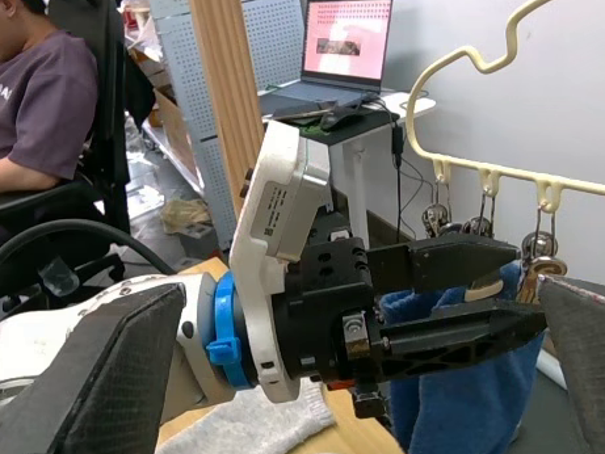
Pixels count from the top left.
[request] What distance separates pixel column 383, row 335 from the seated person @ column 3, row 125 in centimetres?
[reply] 119.8 centimetres
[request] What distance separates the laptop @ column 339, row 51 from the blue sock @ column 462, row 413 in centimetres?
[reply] 132.1 centimetres
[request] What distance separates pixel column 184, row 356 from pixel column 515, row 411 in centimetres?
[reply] 19.8 centimetres
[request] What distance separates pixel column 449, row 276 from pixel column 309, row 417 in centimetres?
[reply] 26.5 centimetres
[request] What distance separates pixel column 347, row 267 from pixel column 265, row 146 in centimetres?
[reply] 5.8 centimetres
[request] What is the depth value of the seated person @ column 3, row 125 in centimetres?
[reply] 114.5 centimetres
